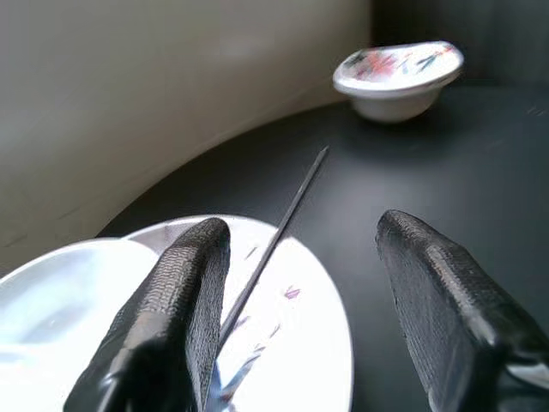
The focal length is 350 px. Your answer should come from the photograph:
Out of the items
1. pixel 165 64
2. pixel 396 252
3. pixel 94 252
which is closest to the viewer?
pixel 396 252

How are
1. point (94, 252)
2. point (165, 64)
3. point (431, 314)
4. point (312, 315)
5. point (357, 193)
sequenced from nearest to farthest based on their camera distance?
point (431, 314) → point (312, 315) → point (94, 252) → point (357, 193) → point (165, 64)

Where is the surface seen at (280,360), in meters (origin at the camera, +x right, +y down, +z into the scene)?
(0.003, 0.084, 0.186)

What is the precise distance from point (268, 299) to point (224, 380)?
2.02 inches

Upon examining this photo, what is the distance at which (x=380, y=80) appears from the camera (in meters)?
0.443

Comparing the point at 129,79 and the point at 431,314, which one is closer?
the point at 431,314

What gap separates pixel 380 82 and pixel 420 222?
397 mm

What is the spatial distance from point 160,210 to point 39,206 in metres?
0.122

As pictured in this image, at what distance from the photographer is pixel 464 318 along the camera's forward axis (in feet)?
0.198

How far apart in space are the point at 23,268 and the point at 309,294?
19.2 centimetres

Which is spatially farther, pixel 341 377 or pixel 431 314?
pixel 341 377

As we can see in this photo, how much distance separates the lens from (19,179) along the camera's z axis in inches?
13.20

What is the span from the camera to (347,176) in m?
0.342

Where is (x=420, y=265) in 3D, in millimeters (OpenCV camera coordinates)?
(32, 14, 76)

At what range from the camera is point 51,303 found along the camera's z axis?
0.763 feet

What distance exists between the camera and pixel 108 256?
0.236 m

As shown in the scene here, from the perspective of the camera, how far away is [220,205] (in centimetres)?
34.8

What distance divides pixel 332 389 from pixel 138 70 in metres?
0.356

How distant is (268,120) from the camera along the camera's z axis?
0.513m

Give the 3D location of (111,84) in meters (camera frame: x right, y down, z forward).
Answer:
(-0.169, -0.123, 0.359)

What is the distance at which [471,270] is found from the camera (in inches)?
2.68

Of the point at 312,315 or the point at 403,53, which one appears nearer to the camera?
the point at 312,315

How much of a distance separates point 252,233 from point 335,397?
124mm
